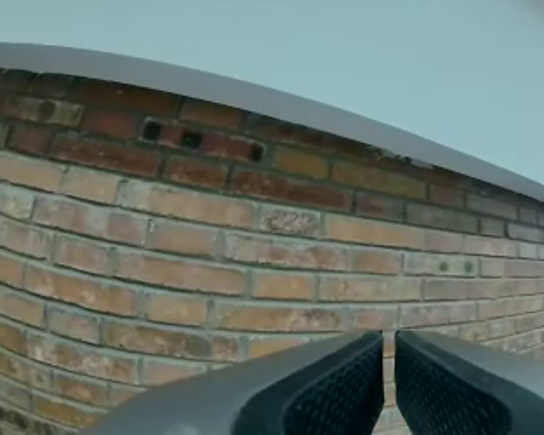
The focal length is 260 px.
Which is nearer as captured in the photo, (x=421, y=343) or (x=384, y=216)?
(x=421, y=343)

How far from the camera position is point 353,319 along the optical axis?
0.475 m

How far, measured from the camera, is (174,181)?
47.7 centimetres

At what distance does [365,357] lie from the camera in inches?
3.50

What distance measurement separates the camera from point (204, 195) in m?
0.479

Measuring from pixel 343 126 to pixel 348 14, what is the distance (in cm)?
21.5

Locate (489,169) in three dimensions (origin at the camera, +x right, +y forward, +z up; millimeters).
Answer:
(454, 423, 105)

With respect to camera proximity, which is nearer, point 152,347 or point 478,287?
point 152,347

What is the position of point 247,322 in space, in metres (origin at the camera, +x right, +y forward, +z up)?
(-0.048, 0.461, -0.180)

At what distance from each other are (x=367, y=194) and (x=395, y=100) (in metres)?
0.198

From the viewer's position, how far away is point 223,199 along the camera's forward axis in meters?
0.482

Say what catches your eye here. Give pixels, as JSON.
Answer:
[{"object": "brick wall", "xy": [82, 213]}]

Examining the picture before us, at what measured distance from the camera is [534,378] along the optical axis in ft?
0.135

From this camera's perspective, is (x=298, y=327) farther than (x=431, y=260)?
No

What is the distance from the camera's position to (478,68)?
16.50 inches

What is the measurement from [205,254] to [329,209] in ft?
0.766

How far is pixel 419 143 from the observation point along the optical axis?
1.335 feet

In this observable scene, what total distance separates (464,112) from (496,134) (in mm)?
102
